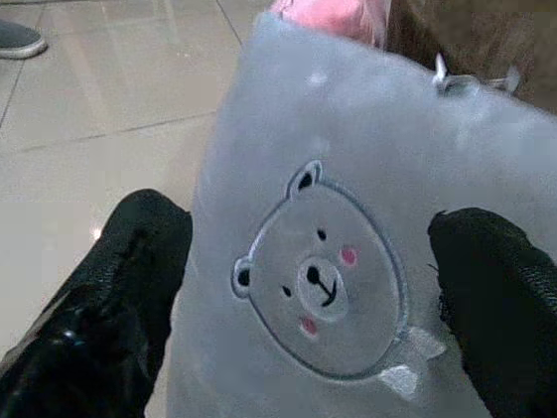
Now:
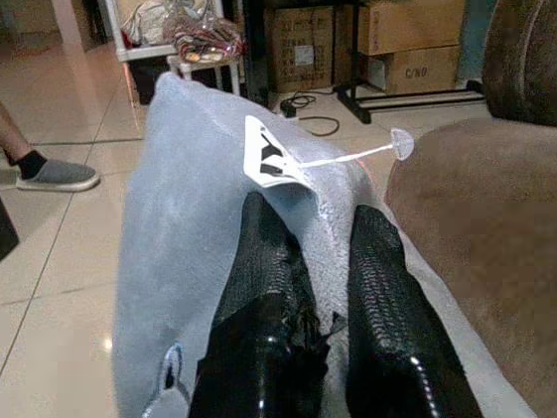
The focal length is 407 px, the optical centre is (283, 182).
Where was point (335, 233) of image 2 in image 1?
moved
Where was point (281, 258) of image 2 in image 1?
on the gripper
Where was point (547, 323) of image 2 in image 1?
out of view
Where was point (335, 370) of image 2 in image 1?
moved
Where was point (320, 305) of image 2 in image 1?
moved
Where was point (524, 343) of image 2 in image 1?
out of view
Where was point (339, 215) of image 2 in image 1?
moved
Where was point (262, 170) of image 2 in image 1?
moved
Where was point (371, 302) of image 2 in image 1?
on the gripper
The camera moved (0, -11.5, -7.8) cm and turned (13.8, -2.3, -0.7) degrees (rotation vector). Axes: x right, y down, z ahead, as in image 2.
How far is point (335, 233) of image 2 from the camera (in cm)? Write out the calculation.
Match in image 1: it moved, so can't triangulate
Depth ~ 7.1 cm
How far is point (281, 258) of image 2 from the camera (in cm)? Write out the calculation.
Match in image 1: it moves with the camera, so can't triangulate
Depth ~ 6.5 cm
